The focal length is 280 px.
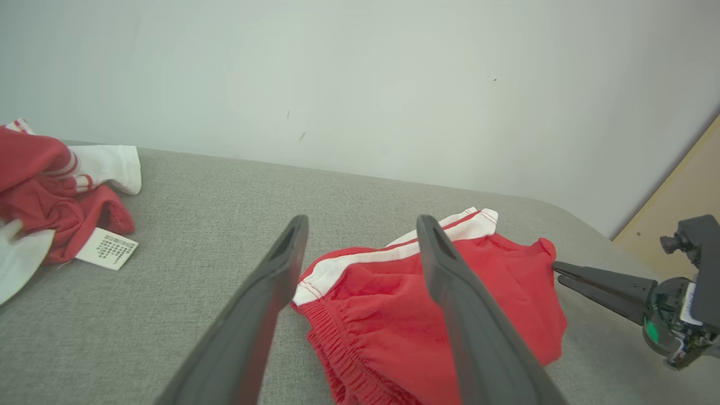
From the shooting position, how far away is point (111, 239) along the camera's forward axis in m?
0.188

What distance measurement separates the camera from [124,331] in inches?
6.06

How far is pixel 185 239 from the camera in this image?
219 millimetres

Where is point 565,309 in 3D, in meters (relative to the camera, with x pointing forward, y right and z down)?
(0.289, 0.223, 0.103)

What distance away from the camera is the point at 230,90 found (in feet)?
1.425

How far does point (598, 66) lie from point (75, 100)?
1.002 meters

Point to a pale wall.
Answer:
(360, 68)

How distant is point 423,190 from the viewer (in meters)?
0.435

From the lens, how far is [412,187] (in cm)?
43.6

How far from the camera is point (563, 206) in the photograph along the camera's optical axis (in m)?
0.809

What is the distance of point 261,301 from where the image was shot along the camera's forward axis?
0.067 meters

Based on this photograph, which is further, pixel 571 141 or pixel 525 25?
pixel 571 141

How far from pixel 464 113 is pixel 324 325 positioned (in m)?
0.551

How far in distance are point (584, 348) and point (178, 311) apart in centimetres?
35.3

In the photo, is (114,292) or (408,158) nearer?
(114,292)

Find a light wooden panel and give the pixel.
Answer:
(680, 203)

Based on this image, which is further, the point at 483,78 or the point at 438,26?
the point at 483,78

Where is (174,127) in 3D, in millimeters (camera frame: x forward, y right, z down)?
(441, -315, -148)

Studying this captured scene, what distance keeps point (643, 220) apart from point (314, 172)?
1105 mm
